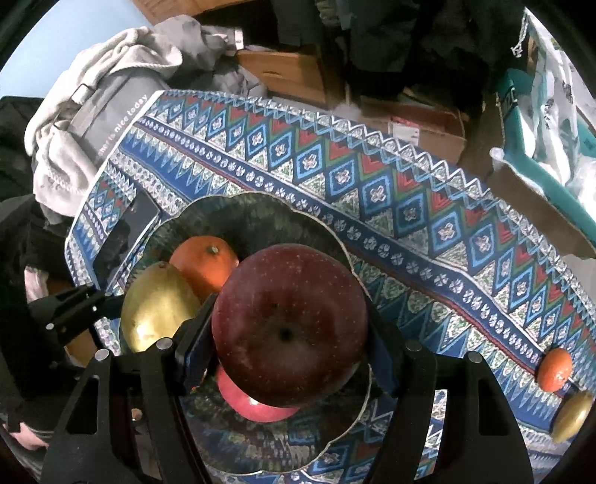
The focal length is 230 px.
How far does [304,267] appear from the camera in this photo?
0.282ft

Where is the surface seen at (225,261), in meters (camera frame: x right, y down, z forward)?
(-0.051, 0.017, 0.184)

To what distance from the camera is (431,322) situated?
0.439 feet

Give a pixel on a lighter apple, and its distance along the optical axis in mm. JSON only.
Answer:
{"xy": [245, 401], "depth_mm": 121}

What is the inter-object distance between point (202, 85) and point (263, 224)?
2.044 ft

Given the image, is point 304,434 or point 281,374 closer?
point 281,374

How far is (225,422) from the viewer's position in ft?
0.56

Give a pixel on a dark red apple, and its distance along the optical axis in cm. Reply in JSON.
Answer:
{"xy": [288, 328], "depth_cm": 7.8}

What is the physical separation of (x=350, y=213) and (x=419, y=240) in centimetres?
6.5

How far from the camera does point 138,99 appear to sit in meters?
0.34

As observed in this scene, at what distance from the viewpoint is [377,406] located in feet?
0.41

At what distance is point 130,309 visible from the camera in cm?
11.6

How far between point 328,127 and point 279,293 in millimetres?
191

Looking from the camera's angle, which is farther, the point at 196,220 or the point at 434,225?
the point at 196,220

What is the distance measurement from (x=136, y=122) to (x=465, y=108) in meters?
0.75

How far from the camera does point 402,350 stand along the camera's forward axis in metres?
0.07

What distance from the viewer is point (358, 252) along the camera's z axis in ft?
0.62

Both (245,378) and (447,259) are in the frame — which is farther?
(447,259)

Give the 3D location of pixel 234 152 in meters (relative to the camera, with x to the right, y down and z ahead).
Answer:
(-0.063, -0.104, 0.252)
